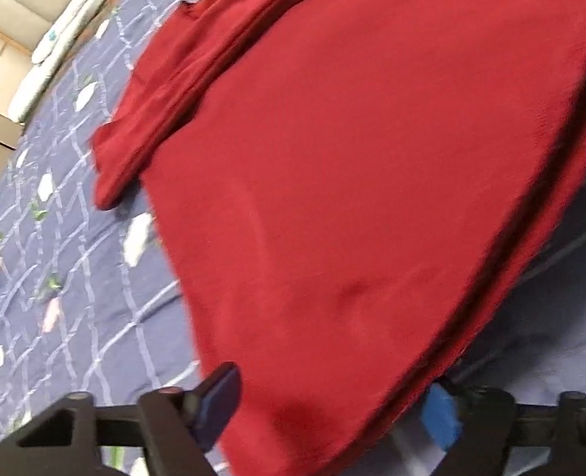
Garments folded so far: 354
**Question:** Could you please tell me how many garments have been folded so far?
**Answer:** So far, 354 garments have been folded.

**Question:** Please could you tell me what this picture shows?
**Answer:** It shows a red piece of fabric, probably a garment, lying on a blue-grey patterned cloth with dark gripper fingers at the bottom edge.

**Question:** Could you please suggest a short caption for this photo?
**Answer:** Red fabric spread over a blue patterned cloth, seen from a gripper camera.

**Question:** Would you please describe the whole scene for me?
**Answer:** A large piece of plain red fabric, which looks like a garment, lies on a dark blue-grey cloth with a pale leafy pattern. Parts of the red fabric are folded or overlapping along its edges. Dark gripper fingers, with some blue showing, reach in from the bottom of the view.

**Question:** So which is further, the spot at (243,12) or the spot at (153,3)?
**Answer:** The spot at (153,3), by depth.

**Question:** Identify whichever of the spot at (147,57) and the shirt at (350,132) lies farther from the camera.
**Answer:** The spot at (147,57) is farther.

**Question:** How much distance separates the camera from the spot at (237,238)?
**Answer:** Looks like 10 inches.

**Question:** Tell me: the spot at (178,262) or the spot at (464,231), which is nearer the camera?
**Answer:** That's the spot at (464,231).

